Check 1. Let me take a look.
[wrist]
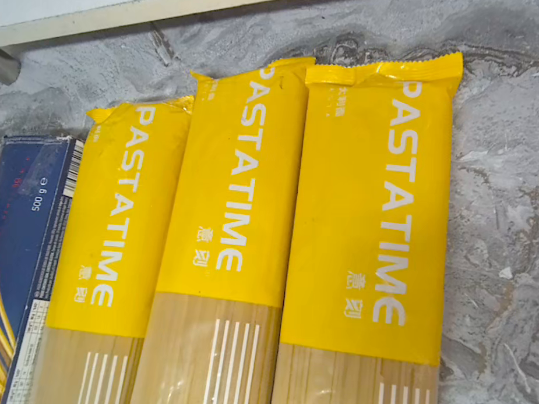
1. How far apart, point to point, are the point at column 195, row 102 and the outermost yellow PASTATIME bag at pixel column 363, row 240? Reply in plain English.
approx 15.6 centimetres
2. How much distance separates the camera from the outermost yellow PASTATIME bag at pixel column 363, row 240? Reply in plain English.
It's about 20.4 centimetres away.
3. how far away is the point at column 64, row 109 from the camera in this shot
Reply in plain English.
Its depth is about 37.6 centimetres.
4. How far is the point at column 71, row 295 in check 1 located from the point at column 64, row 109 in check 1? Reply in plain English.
Somewhere around 18.2 centimetres.
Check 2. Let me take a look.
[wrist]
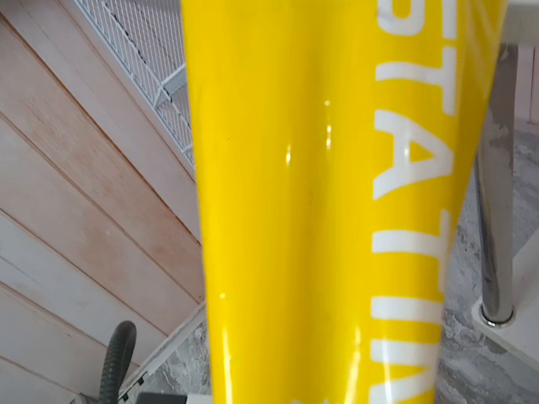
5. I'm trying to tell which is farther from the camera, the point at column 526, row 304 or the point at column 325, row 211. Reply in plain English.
The farther one is the point at column 526, row 304.
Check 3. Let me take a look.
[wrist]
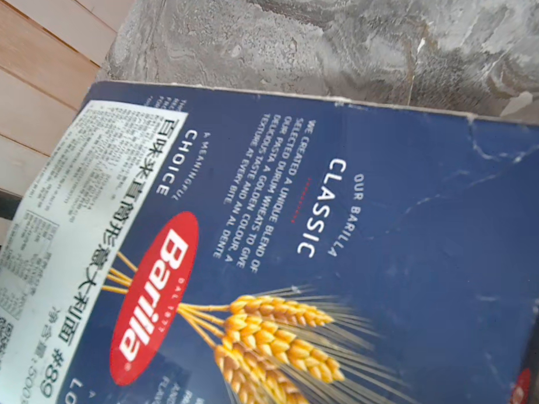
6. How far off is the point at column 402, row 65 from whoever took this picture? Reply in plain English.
Roughly 20.4 centimetres from the viewpoint.
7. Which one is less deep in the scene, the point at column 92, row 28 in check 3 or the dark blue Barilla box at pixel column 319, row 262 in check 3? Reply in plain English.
The dark blue Barilla box at pixel column 319, row 262 in check 3, I think.
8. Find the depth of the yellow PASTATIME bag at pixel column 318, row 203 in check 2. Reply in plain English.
Depth: 7.0 centimetres.
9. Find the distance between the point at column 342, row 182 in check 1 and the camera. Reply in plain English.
22.0 centimetres.
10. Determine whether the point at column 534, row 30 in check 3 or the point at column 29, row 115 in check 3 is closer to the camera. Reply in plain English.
The nearer one is the point at column 534, row 30 in check 3.
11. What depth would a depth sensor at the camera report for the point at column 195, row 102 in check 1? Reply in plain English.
I'd estimate 29.0 centimetres.
